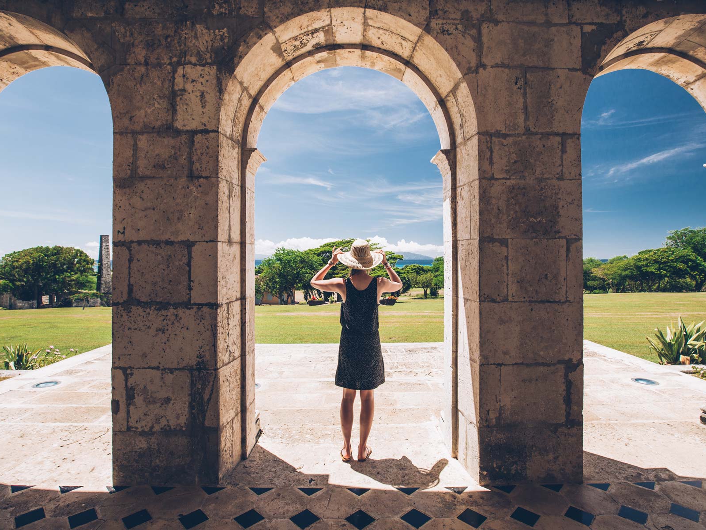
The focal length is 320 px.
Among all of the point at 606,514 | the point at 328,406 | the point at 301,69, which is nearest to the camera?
the point at 606,514

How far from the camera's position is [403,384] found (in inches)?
193

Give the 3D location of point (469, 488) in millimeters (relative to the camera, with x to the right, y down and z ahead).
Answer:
(957, 1842, 2703)

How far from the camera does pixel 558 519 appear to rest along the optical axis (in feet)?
7.77

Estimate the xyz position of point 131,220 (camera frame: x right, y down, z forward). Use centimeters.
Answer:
(-189, -38, 271)

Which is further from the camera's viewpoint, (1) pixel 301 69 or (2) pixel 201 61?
(1) pixel 301 69

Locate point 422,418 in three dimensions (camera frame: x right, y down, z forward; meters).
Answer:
(0.82, 1.81, 3.86)

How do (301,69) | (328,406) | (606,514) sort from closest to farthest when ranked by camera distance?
(606,514) → (301,69) → (328,406)

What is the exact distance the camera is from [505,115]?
2823 millimetres

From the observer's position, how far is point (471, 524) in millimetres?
2313

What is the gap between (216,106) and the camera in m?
2.74

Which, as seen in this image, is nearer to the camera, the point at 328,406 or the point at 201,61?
the point at 201,61

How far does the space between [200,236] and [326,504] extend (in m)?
2.35

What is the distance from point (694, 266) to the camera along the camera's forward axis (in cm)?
4040

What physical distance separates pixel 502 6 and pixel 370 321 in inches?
116

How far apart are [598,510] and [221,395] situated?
120 inches

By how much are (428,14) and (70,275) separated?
44.6 meters

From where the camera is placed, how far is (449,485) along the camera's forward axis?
2.72 meters

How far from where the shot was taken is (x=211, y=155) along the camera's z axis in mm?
2735

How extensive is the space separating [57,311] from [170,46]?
96.8 ft

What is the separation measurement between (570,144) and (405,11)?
181 centimetres

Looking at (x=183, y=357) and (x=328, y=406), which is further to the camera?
(x=328, y=406)

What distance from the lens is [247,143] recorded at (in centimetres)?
322
